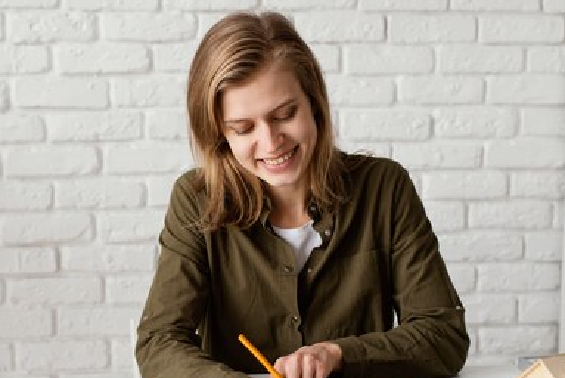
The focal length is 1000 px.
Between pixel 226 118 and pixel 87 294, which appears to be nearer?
pixel 226 118

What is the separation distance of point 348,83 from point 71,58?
2.18ft

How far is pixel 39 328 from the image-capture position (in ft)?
7.68

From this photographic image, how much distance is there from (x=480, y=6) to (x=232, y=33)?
3.47 feet

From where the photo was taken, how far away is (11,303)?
7.63ft

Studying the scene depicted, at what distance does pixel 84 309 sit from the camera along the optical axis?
236 centimetres

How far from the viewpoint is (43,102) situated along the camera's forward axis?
2304mm

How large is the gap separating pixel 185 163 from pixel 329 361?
1060 millimetres

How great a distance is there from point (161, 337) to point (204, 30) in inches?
40.6

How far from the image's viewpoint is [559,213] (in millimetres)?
2581

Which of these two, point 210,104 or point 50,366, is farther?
point 50,366

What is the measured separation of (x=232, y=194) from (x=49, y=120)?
779 millimetres

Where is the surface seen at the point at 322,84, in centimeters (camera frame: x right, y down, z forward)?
(7, -18, 174)

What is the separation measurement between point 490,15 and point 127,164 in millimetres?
968

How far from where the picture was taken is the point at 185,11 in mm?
2346

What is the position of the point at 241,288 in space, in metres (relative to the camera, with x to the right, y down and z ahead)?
(-0.07, 0.17, 1.67)

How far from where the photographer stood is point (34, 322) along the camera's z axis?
2338 millimetres

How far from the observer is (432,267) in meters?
1.69

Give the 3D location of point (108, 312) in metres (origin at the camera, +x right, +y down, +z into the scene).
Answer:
(-0.42, 0.30, 2.37)

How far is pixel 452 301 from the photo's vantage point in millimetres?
1654

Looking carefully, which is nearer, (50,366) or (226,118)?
(226,118)
